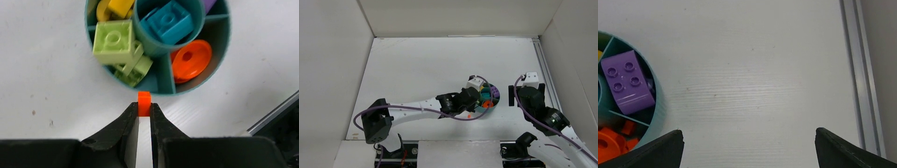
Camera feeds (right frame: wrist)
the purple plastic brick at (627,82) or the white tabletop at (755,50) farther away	white tabletop
